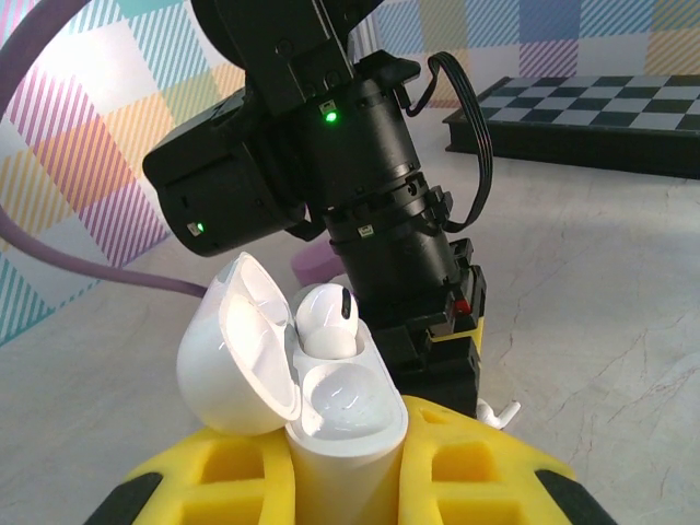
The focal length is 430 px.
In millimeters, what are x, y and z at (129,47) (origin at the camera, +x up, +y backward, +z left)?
(273, -535, 270)

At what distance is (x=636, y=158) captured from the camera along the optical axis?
1.447 feet

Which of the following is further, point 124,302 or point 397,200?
point 124,302

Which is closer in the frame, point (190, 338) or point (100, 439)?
point (190, 338)

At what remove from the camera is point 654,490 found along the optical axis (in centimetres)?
21.7

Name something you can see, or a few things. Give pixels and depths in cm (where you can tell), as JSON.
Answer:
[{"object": "lid", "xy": [235, 345], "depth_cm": 6.4}, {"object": "small white earbud", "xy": [489, 415]}, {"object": "white charging case", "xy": [339, 459], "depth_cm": 6.3}]

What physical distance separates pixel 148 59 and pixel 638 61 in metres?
0.67

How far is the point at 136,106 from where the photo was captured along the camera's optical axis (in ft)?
1.83

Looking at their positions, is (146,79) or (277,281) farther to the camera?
(146,79)

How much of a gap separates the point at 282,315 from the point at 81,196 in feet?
1.77

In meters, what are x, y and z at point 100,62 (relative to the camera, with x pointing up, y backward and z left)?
(0.244, -0.515, 0.295)

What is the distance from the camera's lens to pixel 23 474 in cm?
32.3

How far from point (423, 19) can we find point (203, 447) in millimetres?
844

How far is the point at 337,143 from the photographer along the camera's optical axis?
0.631 ft

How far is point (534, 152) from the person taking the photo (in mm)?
513

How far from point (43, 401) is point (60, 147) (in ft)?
0.97

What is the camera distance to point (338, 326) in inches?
3.69

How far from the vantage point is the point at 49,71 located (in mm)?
479
